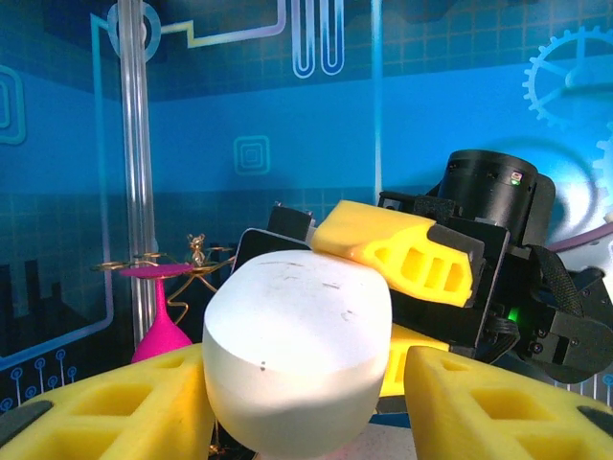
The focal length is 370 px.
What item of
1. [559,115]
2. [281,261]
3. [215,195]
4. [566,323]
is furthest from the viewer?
[215,195]

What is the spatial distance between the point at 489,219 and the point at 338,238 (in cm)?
14.9

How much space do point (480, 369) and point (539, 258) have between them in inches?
7.81

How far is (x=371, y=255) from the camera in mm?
104

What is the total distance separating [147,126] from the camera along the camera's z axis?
31.29 inches

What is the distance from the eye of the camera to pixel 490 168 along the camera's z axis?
0.23 meters

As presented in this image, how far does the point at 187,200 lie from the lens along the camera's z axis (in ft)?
2.56

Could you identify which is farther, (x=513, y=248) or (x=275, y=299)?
(x=513, y=248)

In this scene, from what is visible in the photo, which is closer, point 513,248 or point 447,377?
point 447,377

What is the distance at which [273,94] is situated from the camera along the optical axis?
0.72 m

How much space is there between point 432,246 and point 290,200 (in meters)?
0.61

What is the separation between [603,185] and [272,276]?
2.239 ft

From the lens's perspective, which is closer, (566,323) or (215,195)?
(566,323)

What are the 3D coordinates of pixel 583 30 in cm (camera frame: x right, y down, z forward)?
(42.9, -30.8, 57.1)

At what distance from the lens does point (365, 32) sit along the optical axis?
0.67 metres

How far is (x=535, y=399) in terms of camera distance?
6.6 centimetres

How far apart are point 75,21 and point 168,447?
0.84m

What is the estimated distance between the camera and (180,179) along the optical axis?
783 millimetres

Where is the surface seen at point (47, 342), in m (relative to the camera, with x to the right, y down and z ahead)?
(-0.436, 0.190, 0.620)

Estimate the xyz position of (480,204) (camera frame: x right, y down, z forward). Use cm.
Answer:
(10.5, -1.5, 22.5)

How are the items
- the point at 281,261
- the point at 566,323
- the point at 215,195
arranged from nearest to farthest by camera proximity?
the point at 281,261 < the point at 566,323 < the point at 215,195

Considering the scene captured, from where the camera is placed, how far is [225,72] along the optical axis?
29.28 inches

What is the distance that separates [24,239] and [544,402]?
0.71m
